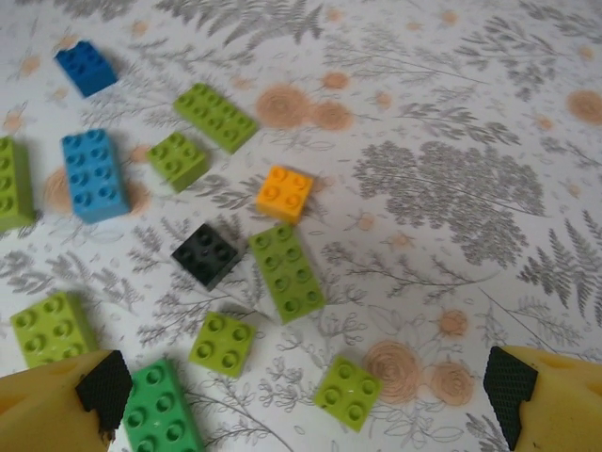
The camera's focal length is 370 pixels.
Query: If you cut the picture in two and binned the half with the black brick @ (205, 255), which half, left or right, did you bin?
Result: left
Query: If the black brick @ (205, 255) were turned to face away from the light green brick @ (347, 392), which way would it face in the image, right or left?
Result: left
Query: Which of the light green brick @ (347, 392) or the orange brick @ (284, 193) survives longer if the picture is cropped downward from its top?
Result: the light green brick
